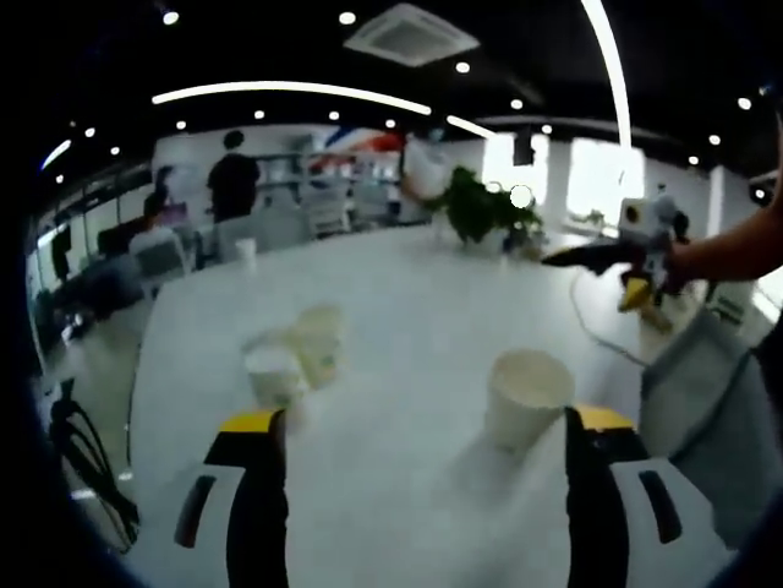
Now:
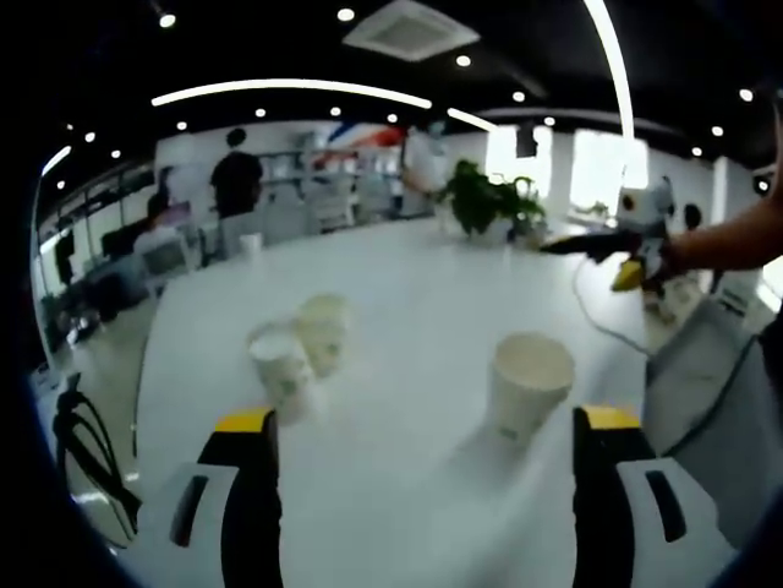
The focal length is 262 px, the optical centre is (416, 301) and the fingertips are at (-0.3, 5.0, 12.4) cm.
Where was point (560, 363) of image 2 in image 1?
[558, 381]
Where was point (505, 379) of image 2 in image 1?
[503, 396]
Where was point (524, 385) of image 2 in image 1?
[521, 402]
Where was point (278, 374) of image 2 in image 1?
[273, 387]
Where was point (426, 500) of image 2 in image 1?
[424, 511]
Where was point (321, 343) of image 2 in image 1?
[316, 356]
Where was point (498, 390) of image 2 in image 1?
[496, 406]
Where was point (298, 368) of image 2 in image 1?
[294, 382]
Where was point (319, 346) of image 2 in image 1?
[315, 358]
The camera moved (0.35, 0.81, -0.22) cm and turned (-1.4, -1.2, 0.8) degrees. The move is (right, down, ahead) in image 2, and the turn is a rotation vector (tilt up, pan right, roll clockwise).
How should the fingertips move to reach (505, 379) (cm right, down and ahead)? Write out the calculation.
Match in image 1: (503, 396)
Lens distortion: too large to triangulate
Estimated depth ≈ 17.6 cm
Right of the camera ≈ 6.5 cm
Down from the camera ≈ 5.6 cm
Offset = (right, down, depth) - fingertips = (6.5, 5.6, 17.6) - (-0.3, 5.0, 12.4) = (6.8, 0.6, 5.2) cm
Between the fingers? no
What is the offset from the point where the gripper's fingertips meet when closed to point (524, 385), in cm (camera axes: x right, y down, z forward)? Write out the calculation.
Match in image 1: (521, 402)
Lens distortion: too large to triangulate
Estimated depth ≈ 16.4 cm
Right of the camera ≈ 7.4 cm
Down from the camera ≈ 5.8 cm
Offset = (right, down, depth) - fingertips = (7.4, 5.8, 16.4) - (-0.3, 5.0, 12.4) = (7.7, 0.8, 4.0) cm
Between the fingers? no
